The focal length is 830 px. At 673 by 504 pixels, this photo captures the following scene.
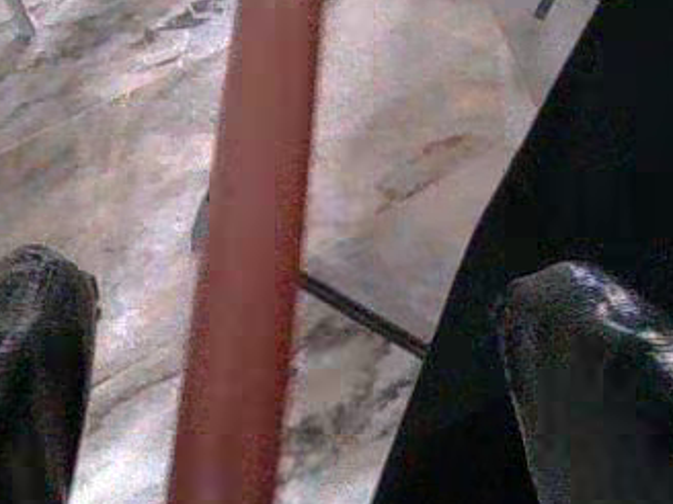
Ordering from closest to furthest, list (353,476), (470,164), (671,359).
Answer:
(671,359) → (353,476) → (470,164)

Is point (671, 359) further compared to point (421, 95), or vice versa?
point (421, 95)

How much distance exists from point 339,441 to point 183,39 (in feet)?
1.766

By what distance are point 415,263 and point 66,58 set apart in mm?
482

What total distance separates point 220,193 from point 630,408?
0.161ft

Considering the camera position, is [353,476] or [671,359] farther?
[353,476]

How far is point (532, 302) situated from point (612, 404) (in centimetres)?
2.0

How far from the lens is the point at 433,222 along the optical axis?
968mm

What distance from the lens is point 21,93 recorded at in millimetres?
945

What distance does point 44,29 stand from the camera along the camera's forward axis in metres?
1.001

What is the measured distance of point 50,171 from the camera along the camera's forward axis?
90.0cm

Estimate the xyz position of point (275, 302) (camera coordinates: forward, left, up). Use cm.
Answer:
(9.2, 0.7, -0.6)

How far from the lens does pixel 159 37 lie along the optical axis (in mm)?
1030

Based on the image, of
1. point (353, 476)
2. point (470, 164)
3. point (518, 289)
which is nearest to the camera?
point (518, 289)

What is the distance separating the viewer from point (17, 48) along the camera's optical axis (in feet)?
3.207

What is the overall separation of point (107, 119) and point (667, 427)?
94.3 cm

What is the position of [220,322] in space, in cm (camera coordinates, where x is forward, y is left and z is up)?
(8.9, 1.2, -0.8)

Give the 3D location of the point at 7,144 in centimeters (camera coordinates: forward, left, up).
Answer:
(90.6, 36.9, 12.1)

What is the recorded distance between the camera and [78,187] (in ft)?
2.944

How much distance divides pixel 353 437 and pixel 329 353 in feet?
0.292

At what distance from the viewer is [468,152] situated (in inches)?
40.55

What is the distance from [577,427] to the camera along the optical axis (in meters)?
0.084
